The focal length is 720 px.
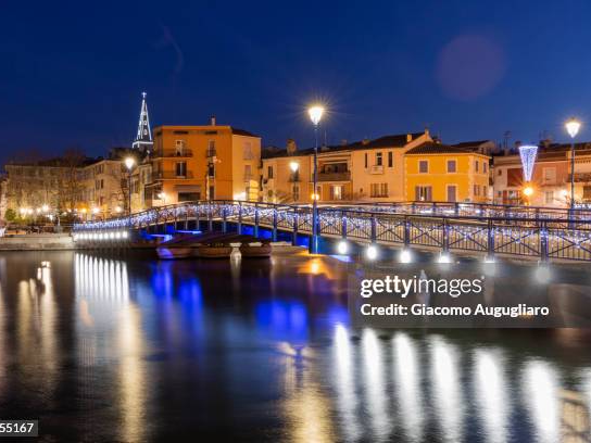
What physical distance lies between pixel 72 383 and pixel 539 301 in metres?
16.4

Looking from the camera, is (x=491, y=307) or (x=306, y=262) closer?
(x=491, y=307)

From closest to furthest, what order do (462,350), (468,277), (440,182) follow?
(462,350) → (468,277) → (440,182)

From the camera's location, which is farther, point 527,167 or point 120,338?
point 527,167

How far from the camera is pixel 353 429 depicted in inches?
412

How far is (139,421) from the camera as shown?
1095cm

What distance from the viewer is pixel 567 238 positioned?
22.1 metres

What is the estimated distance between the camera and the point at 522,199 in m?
78.3

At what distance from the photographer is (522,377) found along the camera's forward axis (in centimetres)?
1373

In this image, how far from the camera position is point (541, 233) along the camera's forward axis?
22145 millimetres

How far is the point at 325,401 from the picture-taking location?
1207 cm

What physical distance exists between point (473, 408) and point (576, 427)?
5.26 feet

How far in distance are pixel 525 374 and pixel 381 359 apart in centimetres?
300

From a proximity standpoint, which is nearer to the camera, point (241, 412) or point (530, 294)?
point (241, 412)

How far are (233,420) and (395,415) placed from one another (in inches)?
99.8

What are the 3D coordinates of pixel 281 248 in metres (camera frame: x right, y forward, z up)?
(-1.23, 64.80, -2.41)

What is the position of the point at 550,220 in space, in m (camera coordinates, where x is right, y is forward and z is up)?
(7.50, 21.16, 0.02)

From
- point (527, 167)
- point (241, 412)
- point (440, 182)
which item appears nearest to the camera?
point (241, 412)

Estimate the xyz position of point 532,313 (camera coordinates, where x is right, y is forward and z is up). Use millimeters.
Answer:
(7338, 22204, -2839)

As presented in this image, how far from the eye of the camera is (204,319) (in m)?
22.6

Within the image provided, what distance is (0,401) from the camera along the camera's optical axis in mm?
12181

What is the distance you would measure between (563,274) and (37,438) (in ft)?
55.8

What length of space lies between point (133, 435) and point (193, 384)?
313 centimetres
